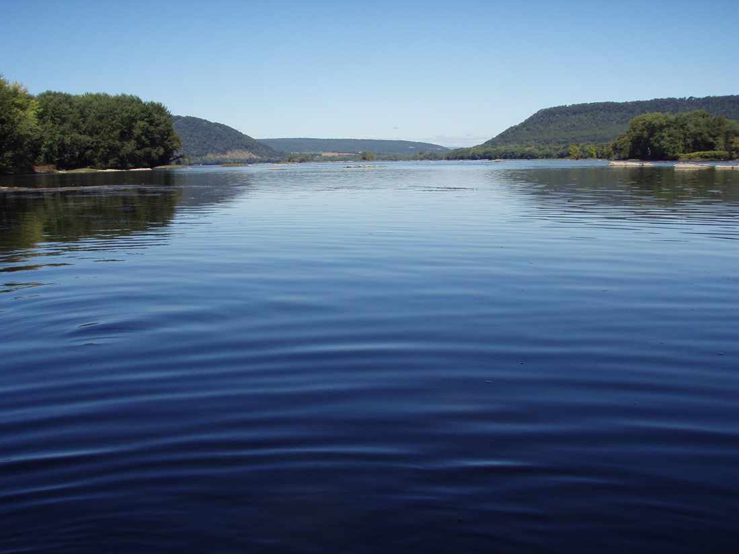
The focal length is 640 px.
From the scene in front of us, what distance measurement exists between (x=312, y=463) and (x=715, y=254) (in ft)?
48.8

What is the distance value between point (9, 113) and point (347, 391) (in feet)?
281

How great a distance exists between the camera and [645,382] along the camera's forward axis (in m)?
7.34

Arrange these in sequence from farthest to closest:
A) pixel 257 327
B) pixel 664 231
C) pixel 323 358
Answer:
pixel 664 231 → pixel 257 327 → pixel 323 358

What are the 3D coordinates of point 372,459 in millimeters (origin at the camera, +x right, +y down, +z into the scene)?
(23, 1538, 5406)

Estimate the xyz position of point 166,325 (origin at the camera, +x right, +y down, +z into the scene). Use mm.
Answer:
(-3160, 748, 9984)

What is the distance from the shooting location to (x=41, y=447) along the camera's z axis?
5.71 metres

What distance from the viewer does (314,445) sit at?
567 cm

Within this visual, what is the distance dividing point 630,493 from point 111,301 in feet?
31.9

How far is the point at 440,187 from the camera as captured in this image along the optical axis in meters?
53.8

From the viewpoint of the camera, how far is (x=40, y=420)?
635cm

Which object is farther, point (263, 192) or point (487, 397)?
point (263, 192)

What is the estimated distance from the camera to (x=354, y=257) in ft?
54.5

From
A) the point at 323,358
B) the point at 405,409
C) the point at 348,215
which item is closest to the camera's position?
the point at 405,409

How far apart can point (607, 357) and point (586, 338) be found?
844mm

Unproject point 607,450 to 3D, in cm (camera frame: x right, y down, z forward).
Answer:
(207, 151, 558)

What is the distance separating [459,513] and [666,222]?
912 inches

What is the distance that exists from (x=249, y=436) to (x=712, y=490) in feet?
12.7

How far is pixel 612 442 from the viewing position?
575 centimetres

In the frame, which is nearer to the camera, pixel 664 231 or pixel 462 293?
pixel 462 293

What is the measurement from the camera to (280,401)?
6785 mm

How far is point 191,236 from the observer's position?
21781 mm

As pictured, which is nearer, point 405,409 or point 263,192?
point 405,409
